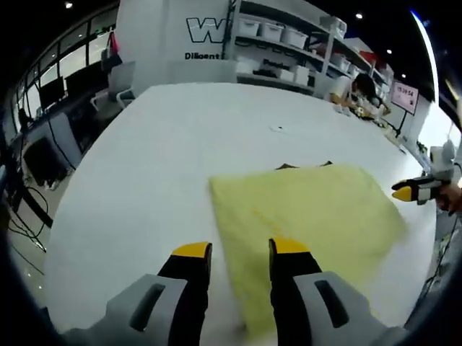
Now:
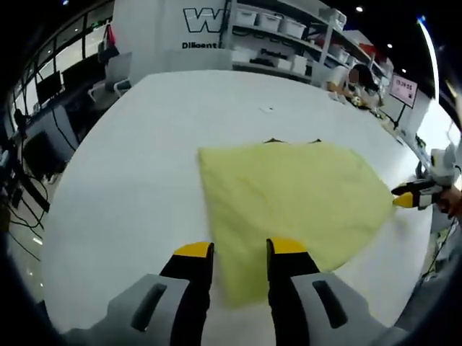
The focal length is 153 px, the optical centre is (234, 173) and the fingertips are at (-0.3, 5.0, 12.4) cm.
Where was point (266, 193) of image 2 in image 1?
[280, 223]
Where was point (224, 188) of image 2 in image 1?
[238, 223]
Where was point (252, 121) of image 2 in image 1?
[262, 142]
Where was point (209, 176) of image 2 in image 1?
[222, 210]
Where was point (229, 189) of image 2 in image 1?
[243, 222]
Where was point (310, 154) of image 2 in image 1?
[321, 178]
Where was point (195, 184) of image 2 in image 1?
[207, 218]
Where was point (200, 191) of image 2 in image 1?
[213, 226]
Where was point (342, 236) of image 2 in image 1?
[353, 262]
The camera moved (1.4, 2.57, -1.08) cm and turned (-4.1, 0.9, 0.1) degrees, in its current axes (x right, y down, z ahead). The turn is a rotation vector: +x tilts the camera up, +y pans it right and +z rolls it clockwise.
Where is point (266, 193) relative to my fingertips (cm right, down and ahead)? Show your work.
In image 1: (280, 223)
Lens distortion: too large to triangulate
Depth by eye ≈ 17.9 cm
Right of the camera = (x − centre x) × depth / focal length = (266 − 234) × 17.9 / 153 = 3.7 cm
Down from the camera = (y − centre y) × depth / focal length = (193 − 173) × 17.9 / 153 = 2.3 cm
Offset = (right, down, depth) − fingertips = (3.7, 2.3, 17.9) − (-0.3, 5.0, 12.4) = (4.0, -2.7, 5.5) cm
Would the fingertips close on that exact spot? no
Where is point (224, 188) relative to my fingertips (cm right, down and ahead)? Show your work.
In image 1: (238, 223)
Lens distortion: too large to triangulate
Depth by eye ≈ 17.9 cm
Right of the camera = (x − centre x) × depth / focal length = (224 − 234) × 17.9 / 153 = -1.2 cm
Down from the camera = (y − centre y) × depth / focal length = (188 − 173) × 17.9 / 153 = 1.8 cm
Offset = (right, down, depth) − fingertips = (-1.2, 1.8, 17.9) − (-0.3, 5.0, 12.4) = (-0.9, -3.2, 5.5) cm
Would the fingertips close on that exact spot? no
